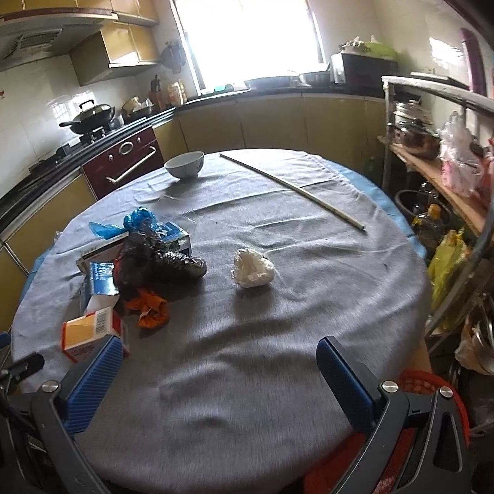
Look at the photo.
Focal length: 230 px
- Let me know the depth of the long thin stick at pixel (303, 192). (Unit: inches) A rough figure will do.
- about 17 in
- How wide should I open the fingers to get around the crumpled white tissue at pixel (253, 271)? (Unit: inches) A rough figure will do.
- about 2 in
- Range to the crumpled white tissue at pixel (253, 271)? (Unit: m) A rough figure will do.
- about 0.28 m
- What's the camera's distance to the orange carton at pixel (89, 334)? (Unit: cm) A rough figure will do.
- about 24 cm
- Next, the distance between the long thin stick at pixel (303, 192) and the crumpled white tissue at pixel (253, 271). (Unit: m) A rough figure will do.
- about 0.25 m
